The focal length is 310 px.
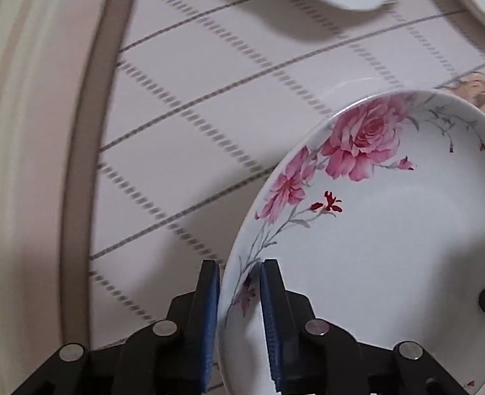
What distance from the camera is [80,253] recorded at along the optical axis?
0.169 m

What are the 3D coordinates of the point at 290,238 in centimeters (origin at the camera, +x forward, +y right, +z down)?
(13.0, 2.0, 1.7)

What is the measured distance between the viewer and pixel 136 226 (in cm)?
17.3

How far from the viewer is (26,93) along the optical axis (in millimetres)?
165

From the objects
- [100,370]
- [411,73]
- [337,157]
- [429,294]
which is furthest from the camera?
[411,73]

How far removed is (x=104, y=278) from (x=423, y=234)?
186 millimetres

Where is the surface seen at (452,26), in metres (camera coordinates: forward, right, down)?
(0.200, 0.193, -0.153)

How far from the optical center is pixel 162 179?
175 mm

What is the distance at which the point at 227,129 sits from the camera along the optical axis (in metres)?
0.179

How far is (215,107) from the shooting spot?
0.179 metres

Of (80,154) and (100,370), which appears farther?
(80,154)

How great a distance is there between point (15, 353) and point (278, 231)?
21.3cm

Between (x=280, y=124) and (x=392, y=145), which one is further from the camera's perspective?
(x=280, y=124)

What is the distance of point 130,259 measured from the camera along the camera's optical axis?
173 millimetres

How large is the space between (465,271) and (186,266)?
17.1cm

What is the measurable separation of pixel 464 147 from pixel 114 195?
195mm

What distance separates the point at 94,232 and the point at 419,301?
0.199 metres

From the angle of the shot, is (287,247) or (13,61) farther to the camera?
(13,61)

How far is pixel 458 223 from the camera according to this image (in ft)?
0.481

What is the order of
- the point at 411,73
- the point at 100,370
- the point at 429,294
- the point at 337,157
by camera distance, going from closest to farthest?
the point at 100,370, the point at 337,157, the point at 429,294, the point at 411,73

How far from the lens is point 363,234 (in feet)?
0.460

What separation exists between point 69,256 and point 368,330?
0.596 feet

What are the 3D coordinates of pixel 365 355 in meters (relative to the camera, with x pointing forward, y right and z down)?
(0.066, 0.031, 0.040)
